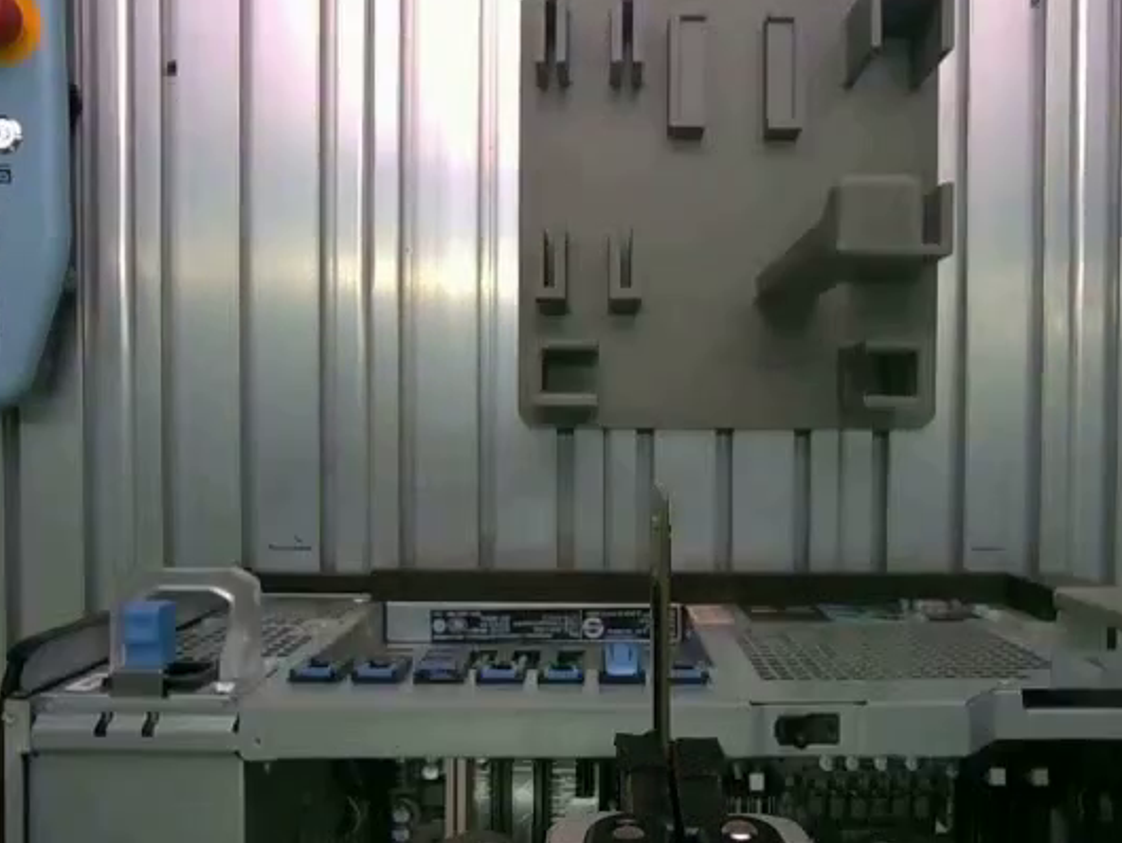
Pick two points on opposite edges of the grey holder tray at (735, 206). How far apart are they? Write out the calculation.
Actual size ≈ 20.1 cm
Opposite edges: (521, 203), (951, 203)
Size in the image = 951 - 521 = 430 px
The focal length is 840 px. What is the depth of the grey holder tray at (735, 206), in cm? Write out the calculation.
Distance from the camera = focal length × actual size / size in the image = 840 × 20.1 / 430 = 39.3 cm
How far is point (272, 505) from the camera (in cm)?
41.9
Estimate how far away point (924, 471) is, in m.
0.424
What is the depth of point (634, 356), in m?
0.415
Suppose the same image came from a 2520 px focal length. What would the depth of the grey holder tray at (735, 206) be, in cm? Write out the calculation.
Distance from the camera = focal length × actual size / size in the image = 2520 × 20.1 / 430 = 117.8 cm
